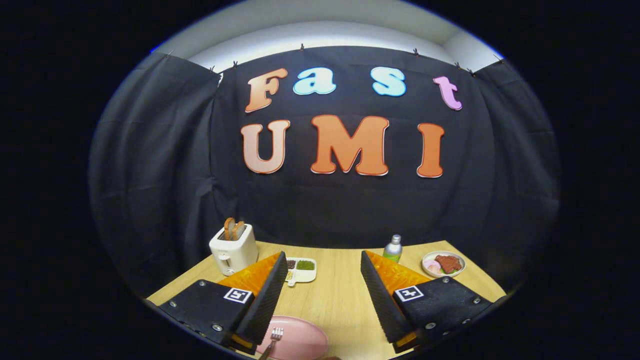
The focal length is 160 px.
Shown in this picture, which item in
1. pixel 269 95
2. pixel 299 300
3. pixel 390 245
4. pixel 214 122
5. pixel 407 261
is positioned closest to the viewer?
pixel 299 300

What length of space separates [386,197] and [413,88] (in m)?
0.67

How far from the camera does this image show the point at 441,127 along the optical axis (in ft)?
2.00

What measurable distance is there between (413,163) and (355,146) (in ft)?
0.94

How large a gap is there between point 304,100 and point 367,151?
0.42 meters

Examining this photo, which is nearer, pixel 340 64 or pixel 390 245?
pixel 390 245

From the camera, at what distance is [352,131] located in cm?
69.7

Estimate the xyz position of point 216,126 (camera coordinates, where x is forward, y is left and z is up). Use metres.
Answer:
(0.810, 0.683, 0.440)

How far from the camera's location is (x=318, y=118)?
0.71m

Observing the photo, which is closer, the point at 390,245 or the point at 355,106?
the point at 390,245

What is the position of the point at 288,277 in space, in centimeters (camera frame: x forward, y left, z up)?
(45.3, 11.7, -34.4)

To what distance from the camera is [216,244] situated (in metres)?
0.39

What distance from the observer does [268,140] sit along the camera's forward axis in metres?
0.78

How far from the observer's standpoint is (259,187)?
33.01 inches

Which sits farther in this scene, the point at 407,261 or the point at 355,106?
the point at 355,106

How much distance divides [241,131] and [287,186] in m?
0.46

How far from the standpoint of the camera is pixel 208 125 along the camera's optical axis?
793mm

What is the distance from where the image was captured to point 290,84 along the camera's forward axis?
2.311 feet

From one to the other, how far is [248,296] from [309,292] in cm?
45.6

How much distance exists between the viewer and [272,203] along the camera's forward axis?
840 mm

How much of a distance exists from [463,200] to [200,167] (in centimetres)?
152.1

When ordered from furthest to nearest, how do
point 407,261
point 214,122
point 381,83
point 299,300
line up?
point 214,122 → point 381,83 → point 407,261 → point 299,300

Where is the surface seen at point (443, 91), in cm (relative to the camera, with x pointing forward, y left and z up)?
(56.0, -65.6, 60.4)
